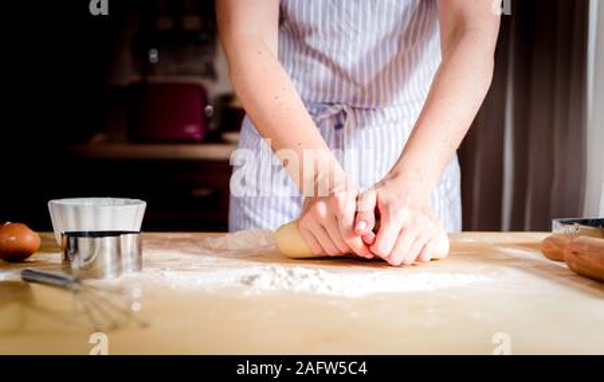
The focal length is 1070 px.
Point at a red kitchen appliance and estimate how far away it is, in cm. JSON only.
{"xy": [168, 112], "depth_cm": 423.6}
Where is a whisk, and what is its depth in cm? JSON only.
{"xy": [90, 299], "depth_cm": 138.4}
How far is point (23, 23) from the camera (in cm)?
439.2
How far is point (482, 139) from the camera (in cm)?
324.8
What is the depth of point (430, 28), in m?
2.153
